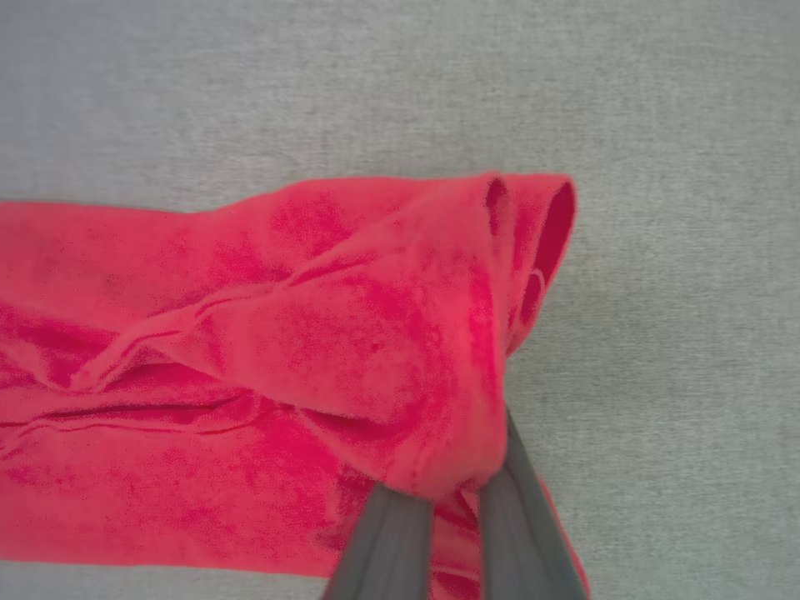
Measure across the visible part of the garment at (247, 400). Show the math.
True span ≈ 13.9 cm
Endpoints: (247, 199), (247, 569)
Span in the image = 569 - 199 = 370 px
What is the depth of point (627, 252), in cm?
16.3
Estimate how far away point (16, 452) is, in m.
0.152
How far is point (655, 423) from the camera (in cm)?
16.1
